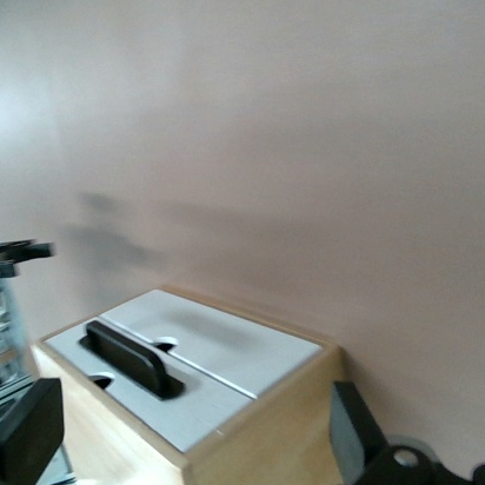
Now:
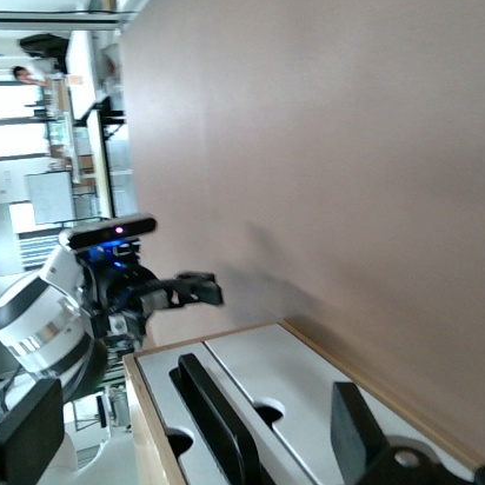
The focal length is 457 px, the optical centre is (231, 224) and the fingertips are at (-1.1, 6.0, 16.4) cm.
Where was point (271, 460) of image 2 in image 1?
[172, 370]
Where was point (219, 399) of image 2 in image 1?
[129, 342]
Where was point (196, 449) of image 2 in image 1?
[117, 381]
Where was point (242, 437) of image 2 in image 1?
[153, 359]
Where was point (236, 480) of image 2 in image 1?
[152, 387]
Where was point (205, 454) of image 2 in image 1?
[125, 382]
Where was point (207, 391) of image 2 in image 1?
[118, 339]
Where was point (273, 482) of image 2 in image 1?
[177, 380]
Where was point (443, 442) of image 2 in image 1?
[292, 331]
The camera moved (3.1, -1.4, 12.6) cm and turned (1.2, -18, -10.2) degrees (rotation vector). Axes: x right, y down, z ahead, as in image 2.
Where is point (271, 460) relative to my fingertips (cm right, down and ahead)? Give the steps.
Match in image 1: (172, 370)
Lens distortion: small
With the camera's turn undone = (172, 370) rotated by (-1.2, 18, 10.2) degrees = (290, 381)
Shift in y = 381 - 460 = -79 px
Pixels from centre = 381 - 224 = 157 px
Depth = (focal length * move down - pixels from centre * move ahead) / shift = (457 * (-1.4) - 157 * 12.6) / (-79) = (-639.8 - 1978.2) / (-79) = -2618 / (-79) = 33.1 cm
Right of the camera ≈ 2.9 cm
Down from the camera ≈ 17.2 cm
From the fingertips = (right, down, depth) - fingertips = (2.9, 17.2, 33.1) - (-1.1, 6.0, 16.4) = (4.0, 11.2, 16.7) cm
Would the fingertips close on that exact spot? no
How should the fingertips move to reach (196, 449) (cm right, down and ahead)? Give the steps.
Match in image 1: (117, 381)
Lens distortion: small
With the camera's turn undone = (117, 381) rotated by (-1.2, 18, 10.2) degrees = (236, 376)
Shift in y = 376 - 449 = -73 px
Pixels from centre = 376 - 224 = 152 px
Depth = (focal length * move down - pixels from centre * move ahead) / shift = (457 * (-1.4) - 152 * 12.6) / (-73) = (-639.8 - 1915.2) / (-73) = -2555 / (-73) = 35.0 cm
Right of the camera = (x - centre x) * depth / focal length = (196 - 231) * 35.0 / 457 = -2.7 cm
Down from the camera = (y - centre y) * depth / focal length = (449 - 224) * 35.0 / 457 = 17.2 cm
From the fingertips = (right, down, depth) - fingertips = (-2.7, 17.2, 35.0) - (-1.1, 6.0, 16.4) = (-1.6, 11.2, 18.6) cm
Would the fingertips close on that exact spot? no
